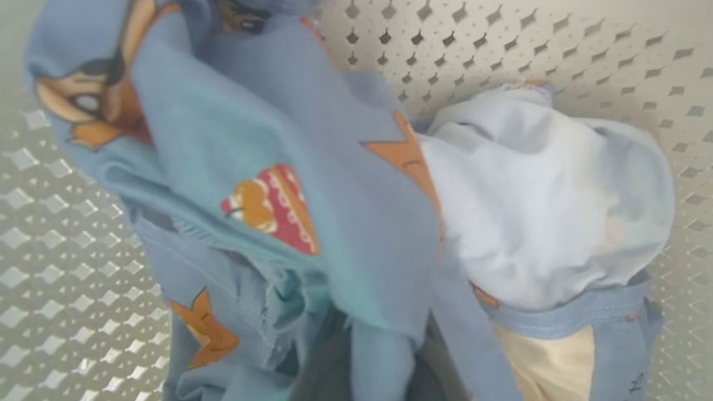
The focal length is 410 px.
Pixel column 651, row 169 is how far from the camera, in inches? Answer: Depth: 6.1 in.
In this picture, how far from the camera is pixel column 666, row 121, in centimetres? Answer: The camera is 15.8 cm from pixel column 666, row 121.
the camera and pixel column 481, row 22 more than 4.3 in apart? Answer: yes
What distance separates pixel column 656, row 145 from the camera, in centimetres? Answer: Somewhere near 15.6 cm.
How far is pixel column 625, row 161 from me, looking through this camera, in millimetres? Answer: Pixel column 625, row 161 sits about 159 mm away.
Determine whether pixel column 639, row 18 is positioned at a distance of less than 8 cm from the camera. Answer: no
